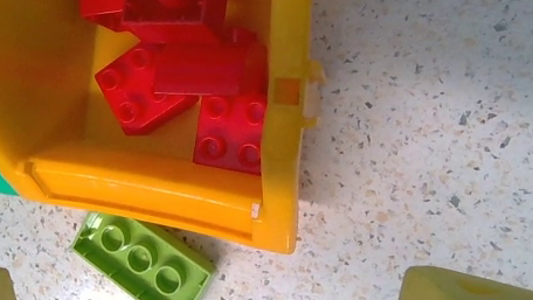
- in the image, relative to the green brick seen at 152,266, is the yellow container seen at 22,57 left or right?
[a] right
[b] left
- b
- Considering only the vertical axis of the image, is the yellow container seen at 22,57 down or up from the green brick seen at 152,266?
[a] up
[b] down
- a
